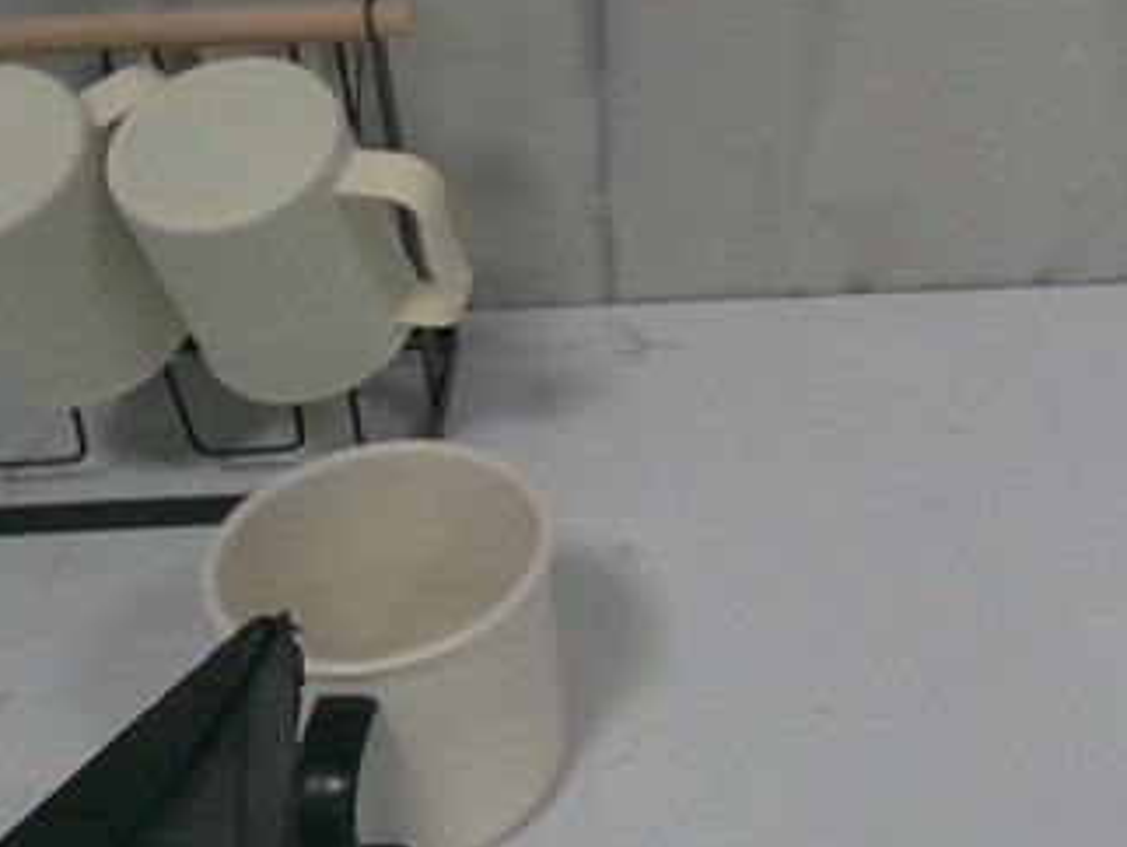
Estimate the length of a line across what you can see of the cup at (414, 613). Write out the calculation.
Physical size ~ 11.7 cm
Edge pixels: (309, 463), (540, 793)
Size in pixels = sqrt((540 - 309)**2 + (793 - 463)**2) = 403 px
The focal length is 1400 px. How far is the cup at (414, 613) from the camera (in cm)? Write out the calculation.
Distance from the camera = focal length * physical size / size in pixels = 1400 * 11.7 / 403 = 40.6 cm
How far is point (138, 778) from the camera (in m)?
0.080
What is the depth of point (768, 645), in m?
0.468
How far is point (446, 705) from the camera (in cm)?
35.8
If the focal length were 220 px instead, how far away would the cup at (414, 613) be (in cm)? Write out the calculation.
Distance from the camera = focal length * physical size / size in pixels = 220 * 11.7 / 403 = 6.4 cm
